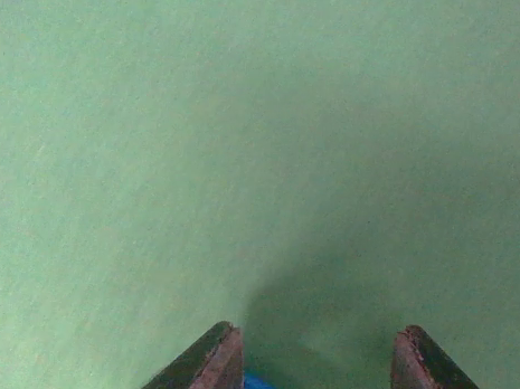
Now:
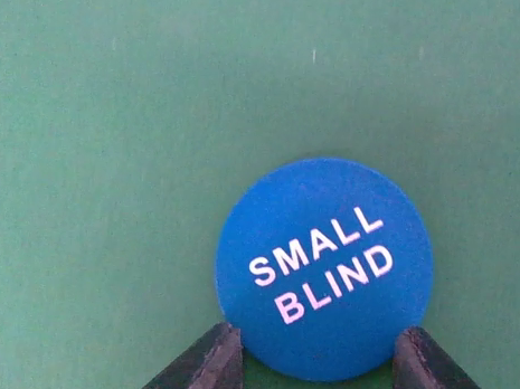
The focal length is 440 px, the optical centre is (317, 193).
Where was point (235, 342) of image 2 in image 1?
on the gripper
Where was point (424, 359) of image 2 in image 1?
on the gripper
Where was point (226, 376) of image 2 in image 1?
on the gripper
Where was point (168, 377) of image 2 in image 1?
on the gripper
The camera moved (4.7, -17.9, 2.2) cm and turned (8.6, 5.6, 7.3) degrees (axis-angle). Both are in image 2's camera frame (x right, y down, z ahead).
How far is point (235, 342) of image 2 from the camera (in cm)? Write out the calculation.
Same point in image 1: it moves with the camera, so can't triangulate
Depth: about 8.7 cm
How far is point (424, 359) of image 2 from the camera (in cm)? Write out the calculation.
Same point in image 1: it moves with the camera, so can't triangulate
Depth: about 7.5 cm
